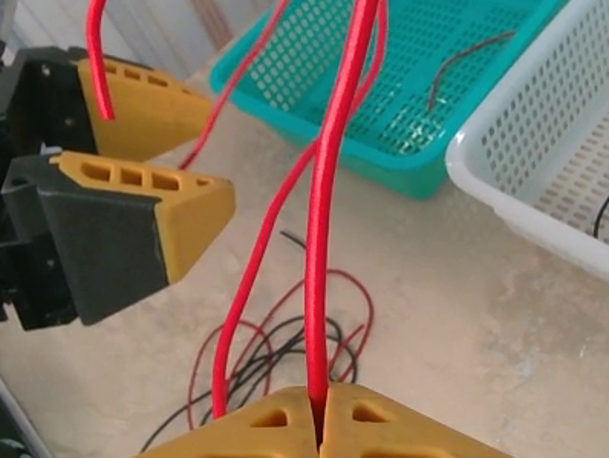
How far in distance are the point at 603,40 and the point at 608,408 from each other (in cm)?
31.7

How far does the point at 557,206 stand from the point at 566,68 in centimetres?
11.9

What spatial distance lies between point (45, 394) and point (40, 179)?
451 mm

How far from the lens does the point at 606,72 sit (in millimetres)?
543

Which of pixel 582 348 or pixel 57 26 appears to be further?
pixel 57 26

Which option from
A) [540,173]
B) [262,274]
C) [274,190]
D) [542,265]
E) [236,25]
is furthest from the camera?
[236,25]

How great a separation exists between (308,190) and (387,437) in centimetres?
53.9

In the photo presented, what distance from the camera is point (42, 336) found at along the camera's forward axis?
24.33 inches

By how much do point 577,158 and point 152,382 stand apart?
42.9 cm

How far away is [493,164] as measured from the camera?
19.00 inches

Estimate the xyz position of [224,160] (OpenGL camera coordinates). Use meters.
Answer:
(-0.089, 0.077, -0.673)

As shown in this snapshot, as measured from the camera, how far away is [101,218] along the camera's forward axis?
0.196 meters

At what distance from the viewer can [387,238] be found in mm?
552

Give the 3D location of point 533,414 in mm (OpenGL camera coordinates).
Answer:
(165, -133, -435)

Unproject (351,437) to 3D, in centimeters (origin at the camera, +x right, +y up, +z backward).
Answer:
(0.6, -2.6, -7.6)

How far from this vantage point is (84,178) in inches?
7.83

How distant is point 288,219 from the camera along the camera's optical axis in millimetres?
600

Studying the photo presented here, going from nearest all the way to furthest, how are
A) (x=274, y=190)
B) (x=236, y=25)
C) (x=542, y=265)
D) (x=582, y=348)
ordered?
(x=582, y=348), (x=542, y=265), (x=274, y=190), (x=236, y=25)

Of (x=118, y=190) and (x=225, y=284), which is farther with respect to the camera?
(x=225, y=284)

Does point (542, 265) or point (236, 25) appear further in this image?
point (236, 25)

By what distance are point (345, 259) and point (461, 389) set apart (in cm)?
15.6

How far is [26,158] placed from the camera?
0.664 feet

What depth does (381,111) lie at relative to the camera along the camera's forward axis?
24.96 inches
